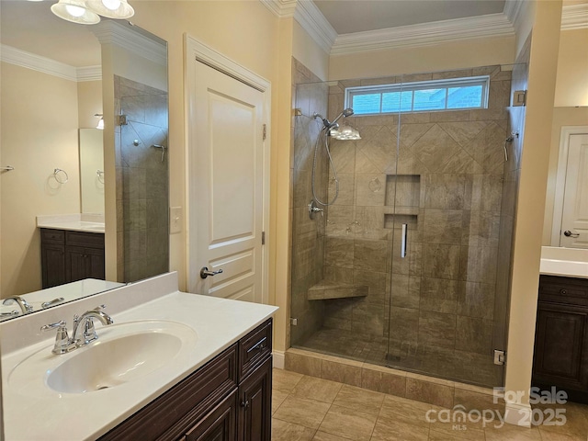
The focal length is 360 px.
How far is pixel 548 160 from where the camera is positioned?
212 centimetres

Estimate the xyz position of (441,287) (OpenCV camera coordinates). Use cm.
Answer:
(133, 60, 323)

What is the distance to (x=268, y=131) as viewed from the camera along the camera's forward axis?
8.86 ft

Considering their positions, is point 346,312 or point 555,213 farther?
point 346,312

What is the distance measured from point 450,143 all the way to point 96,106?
2732 millimetres

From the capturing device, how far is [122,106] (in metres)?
1.50

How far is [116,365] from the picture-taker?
4.21 feet

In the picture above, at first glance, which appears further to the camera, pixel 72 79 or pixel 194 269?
pixel 194 269

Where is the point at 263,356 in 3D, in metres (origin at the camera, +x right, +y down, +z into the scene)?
(-0.14, 0.61, 1.61)

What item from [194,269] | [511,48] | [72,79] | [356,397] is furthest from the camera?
[511,48]

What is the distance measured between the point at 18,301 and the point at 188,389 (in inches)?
25.4

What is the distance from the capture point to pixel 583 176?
106 inches

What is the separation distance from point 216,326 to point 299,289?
5.53 feet

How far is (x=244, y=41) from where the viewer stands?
7.65 ft

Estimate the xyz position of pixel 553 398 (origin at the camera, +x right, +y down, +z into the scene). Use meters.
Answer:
(1.80, 1.23, 2.48)

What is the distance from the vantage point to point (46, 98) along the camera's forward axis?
1216 mm

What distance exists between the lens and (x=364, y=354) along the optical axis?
2875 millimetres

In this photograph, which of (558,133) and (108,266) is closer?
(108,266)

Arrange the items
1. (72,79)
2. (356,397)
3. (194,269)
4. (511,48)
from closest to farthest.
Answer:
(72,79) < (194,269) < (356,397) < (511,48)

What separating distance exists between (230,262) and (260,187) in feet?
2.04

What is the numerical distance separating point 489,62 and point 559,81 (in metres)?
0.55

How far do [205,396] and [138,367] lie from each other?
0.30 metres

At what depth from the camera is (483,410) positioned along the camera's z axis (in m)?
2.32
